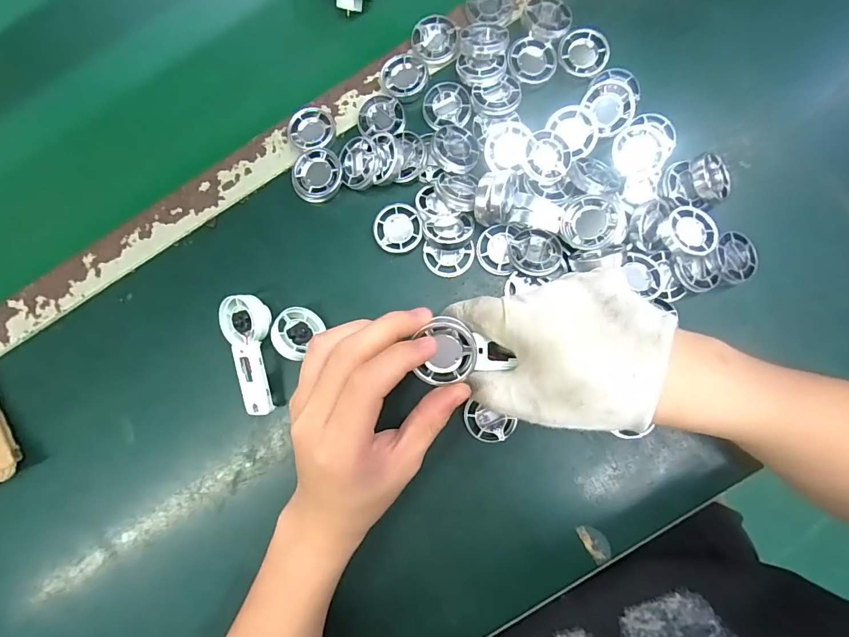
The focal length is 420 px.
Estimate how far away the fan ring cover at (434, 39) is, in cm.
35.1
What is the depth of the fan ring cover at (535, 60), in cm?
33.6
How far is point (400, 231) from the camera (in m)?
0.333
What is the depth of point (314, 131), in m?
0.348
